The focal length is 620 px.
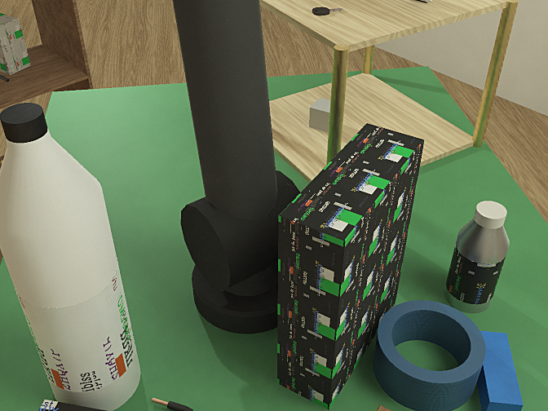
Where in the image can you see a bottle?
(478, 259)

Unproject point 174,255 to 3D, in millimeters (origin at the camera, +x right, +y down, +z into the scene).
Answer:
(-126, 63, 776)

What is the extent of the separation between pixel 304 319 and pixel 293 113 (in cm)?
55.2

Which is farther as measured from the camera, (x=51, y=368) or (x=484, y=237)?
(x=484, y=237)

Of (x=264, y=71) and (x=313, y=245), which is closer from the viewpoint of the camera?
(x=313, y=245)

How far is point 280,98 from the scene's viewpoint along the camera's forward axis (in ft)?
3.54

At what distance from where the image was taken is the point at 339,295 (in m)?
0.50

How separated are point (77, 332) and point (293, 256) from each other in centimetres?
19.5

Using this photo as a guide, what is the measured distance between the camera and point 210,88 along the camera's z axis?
1.783ft

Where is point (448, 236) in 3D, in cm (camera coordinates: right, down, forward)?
(22.4, 4.0, 80.5)

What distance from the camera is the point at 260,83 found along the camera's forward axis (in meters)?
0.56

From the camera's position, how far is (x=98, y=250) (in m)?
0.49

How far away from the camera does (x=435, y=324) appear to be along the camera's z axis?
0.65m

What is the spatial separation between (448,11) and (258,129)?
0.38 metres

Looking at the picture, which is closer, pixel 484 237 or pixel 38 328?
pixel 38 328

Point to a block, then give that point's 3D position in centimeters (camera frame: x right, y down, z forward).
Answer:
(498, 376), at (21.6, 16.4, 60.2)

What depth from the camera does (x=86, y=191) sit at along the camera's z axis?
47.3 cm

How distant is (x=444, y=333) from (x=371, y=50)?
0.62m

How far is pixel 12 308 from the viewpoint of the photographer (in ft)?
2.31

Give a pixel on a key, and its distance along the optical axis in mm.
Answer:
(324,11), 802 mm
